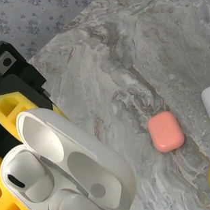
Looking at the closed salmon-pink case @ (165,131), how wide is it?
about 4.5 centimetres
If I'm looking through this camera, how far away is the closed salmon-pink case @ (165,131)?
about 39.2 centimetres
